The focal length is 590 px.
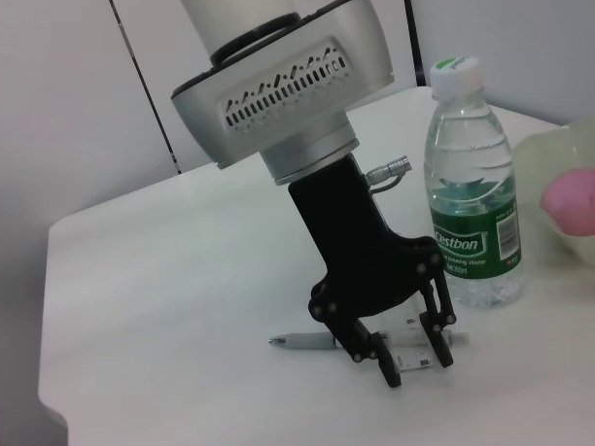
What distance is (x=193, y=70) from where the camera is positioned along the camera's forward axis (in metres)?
0.864

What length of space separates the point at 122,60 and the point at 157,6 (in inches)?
3.47

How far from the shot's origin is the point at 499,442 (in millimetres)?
334

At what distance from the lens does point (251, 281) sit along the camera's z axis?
1.833 ft

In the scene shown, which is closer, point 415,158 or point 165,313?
point 165,313

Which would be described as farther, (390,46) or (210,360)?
(390,46)

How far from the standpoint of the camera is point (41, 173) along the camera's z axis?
0.820 m

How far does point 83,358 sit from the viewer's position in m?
0.520

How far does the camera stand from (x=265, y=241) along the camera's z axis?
62.3 centimetres

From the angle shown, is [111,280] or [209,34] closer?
[209,34]

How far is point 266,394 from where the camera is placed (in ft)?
1.369

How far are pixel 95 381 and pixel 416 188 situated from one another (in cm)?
37.1

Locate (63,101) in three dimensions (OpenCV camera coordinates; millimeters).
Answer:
(-315, -164, 808)

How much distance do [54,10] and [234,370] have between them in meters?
0.562

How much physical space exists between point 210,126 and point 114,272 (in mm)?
417

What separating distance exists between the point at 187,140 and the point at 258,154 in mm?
120

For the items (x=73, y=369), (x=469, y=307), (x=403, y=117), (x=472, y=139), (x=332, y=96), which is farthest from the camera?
(x=403, y=117)

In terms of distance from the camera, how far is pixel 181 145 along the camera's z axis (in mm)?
900

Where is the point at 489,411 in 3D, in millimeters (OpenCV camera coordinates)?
(115, 113, 355)

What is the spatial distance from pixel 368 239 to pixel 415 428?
0.123m

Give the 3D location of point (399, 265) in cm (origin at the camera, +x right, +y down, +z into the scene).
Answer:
(5.8, 2.5, 33.8)

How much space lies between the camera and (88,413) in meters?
0.452

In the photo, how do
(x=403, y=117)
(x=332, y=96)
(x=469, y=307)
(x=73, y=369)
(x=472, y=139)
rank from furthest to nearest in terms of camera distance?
(x=403, y=117), (x=73, y=369), (x=469, y=307), (x=472, y=139), (x=332, y=96)
